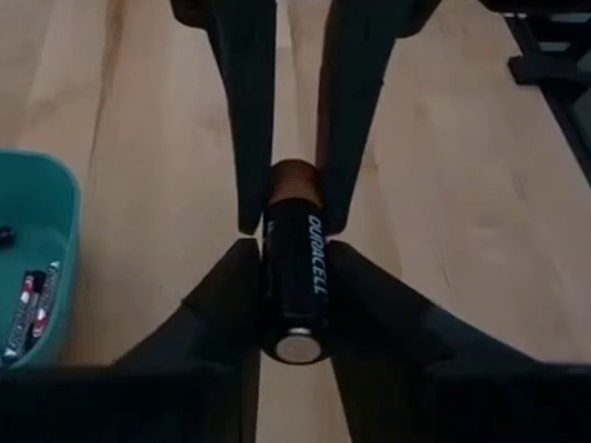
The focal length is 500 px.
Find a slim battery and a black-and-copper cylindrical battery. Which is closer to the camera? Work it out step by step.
Slim battery: pixel (25, 314), depth ≈ 23.9 cm
Black-and-copper cylindrical battery: pixel (294, 242), depth ≈ 9.8 cm
Depths: 9.8 < 23.9
Closer: black-and-copper cylindrical battery
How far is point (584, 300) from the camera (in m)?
0.284
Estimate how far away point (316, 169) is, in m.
0.119
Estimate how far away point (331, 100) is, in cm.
11.4
